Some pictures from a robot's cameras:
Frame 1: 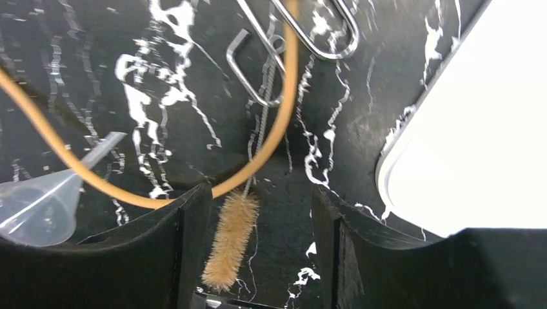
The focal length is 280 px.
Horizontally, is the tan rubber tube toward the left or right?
left

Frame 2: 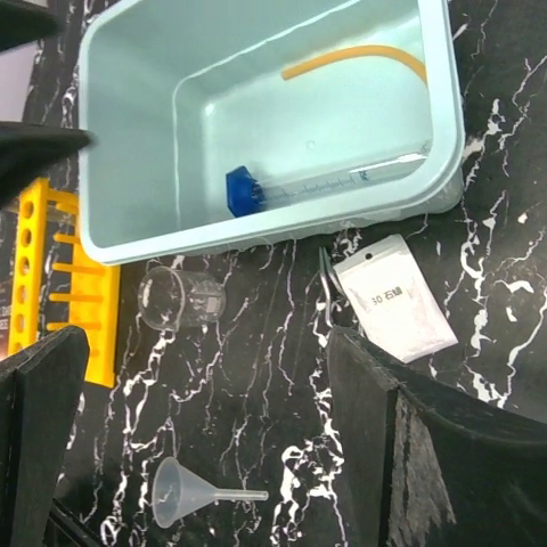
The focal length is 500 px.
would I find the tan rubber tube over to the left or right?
right

